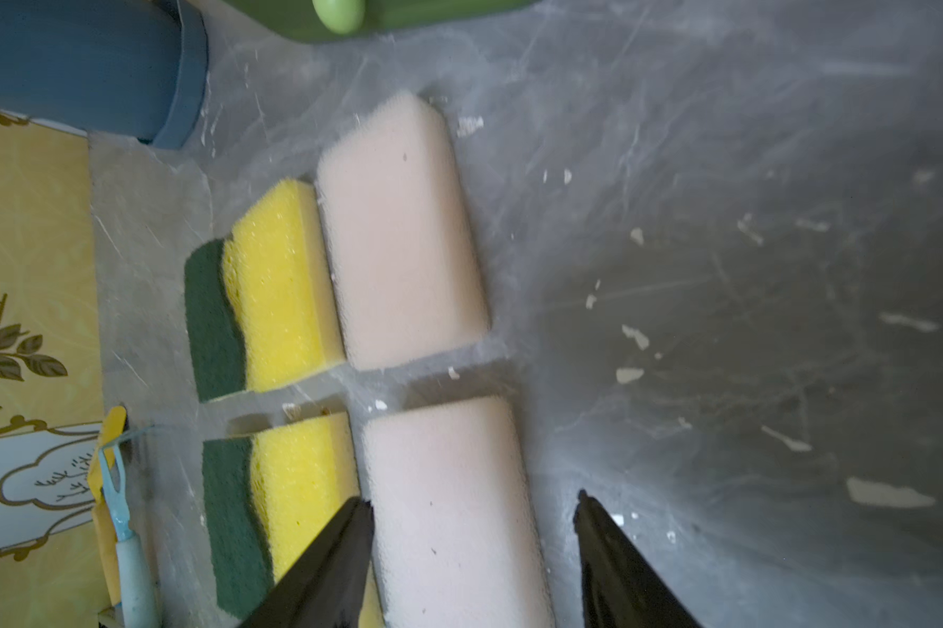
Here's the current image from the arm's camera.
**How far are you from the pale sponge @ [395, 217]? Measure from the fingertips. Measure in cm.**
~12 centimetres

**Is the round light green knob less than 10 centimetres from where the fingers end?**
nope

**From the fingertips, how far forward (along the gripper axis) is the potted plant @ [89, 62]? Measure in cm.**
~26 centimetres

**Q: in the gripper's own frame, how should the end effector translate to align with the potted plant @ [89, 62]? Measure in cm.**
left by 29 centimetres and up by 13 centimetres

